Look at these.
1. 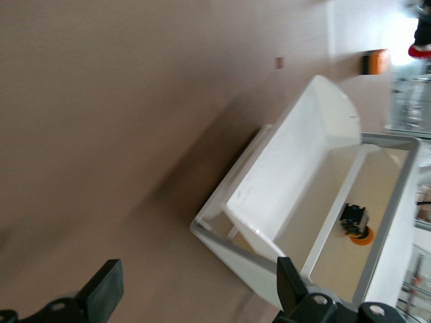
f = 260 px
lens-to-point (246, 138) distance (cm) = 54.8
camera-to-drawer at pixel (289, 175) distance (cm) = 41.7
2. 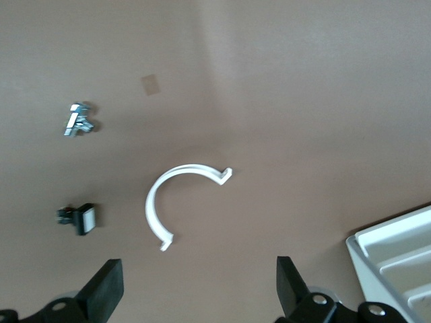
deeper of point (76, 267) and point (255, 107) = point (76, 267)
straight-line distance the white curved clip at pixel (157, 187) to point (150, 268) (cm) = 18.5
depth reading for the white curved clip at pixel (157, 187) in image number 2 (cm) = 45.7
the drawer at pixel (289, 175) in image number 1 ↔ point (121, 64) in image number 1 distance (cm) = 29.2
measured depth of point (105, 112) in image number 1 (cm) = 32.9
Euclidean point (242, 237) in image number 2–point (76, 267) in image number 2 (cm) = 33.8
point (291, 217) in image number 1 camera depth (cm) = 43.4
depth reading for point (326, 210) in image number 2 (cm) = 49.1
